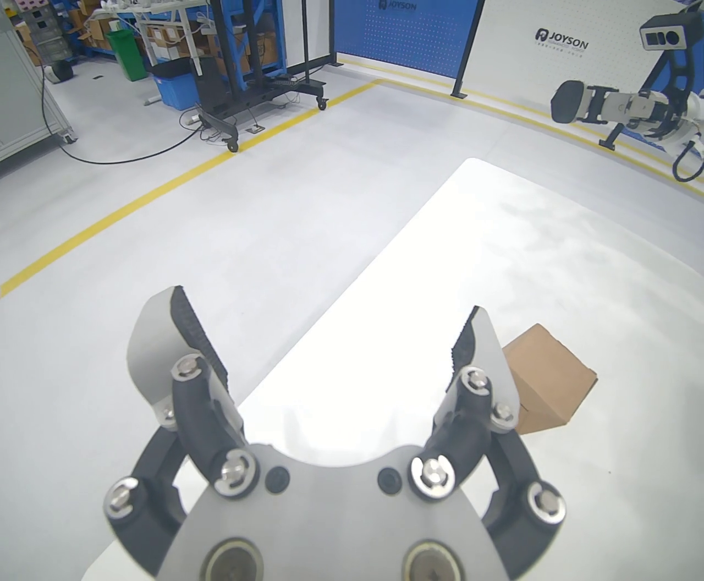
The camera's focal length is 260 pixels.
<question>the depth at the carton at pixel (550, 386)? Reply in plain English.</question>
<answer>It's 26cm away.</answer>
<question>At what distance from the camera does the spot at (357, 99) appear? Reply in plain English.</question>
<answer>About 242cm.</answer>
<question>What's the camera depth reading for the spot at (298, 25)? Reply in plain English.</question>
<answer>246cm, roughly.</answer>
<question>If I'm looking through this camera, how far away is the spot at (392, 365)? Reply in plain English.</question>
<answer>Somewhere near 35cm.</answer>
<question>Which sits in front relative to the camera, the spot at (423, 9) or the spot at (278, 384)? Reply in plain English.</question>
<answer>The spot at (278, 384) is closer.</answer>
